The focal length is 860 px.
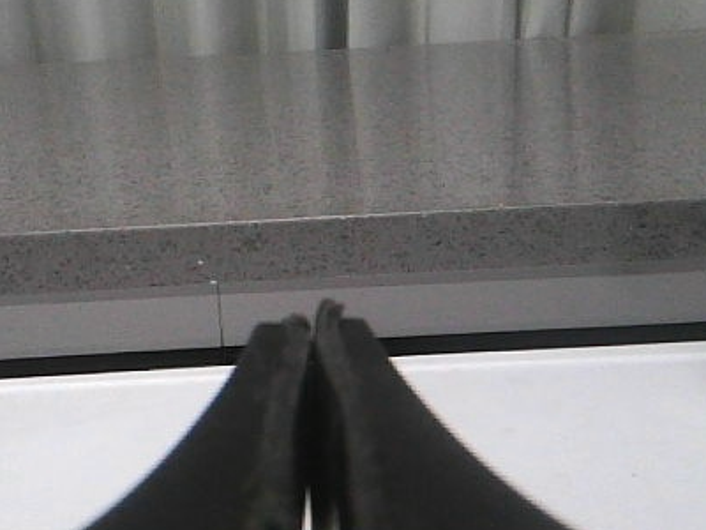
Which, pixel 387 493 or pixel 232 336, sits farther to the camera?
pixel 232 336

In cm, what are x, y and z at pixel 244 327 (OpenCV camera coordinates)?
(-7.0, 4.0, 56.0)

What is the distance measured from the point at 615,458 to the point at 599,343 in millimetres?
120

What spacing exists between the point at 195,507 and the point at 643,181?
1.705 ft

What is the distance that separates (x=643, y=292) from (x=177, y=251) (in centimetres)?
29.1

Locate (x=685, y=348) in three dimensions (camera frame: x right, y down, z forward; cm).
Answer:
(20.3, 5.0, 55.3)

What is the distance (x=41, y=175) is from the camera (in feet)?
2.069

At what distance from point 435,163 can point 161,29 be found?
1.994 ft

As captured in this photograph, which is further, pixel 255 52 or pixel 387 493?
pixel 255 52

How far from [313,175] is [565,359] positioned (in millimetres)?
205

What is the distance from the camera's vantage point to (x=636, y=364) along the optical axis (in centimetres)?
54.0

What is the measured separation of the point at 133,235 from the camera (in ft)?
1.705

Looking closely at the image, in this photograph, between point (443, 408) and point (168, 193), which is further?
point (168, 193)

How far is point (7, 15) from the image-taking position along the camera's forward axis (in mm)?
1062

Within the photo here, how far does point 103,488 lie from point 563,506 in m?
0.228

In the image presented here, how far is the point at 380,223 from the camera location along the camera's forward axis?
52.4 centimetres

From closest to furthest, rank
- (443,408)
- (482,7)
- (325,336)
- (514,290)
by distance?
(325,336) → (443,408) → (514,290) → (482,7)

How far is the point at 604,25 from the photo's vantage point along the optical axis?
111.7 centimetres

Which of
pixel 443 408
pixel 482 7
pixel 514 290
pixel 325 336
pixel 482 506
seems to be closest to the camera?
pixel 482 506

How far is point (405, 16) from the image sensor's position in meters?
1.102

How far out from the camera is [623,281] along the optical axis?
0.554 meters

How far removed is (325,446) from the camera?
0.107m

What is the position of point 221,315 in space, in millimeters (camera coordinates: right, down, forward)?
(-84, 32, 556)
